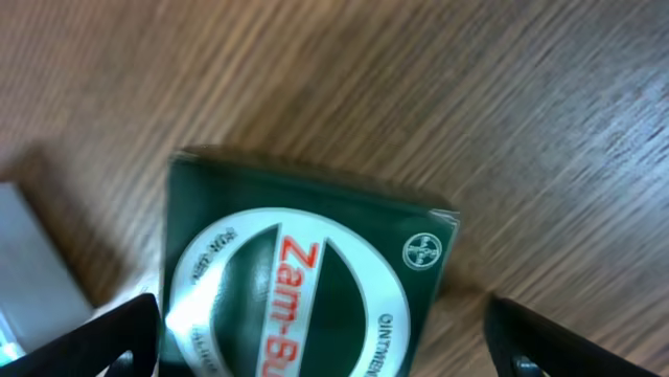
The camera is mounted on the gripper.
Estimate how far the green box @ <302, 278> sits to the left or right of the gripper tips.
left by 0.6 centimetres
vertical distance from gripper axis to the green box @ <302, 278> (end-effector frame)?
up by 2.3 centimetres
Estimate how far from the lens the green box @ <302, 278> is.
7.3 centimetres
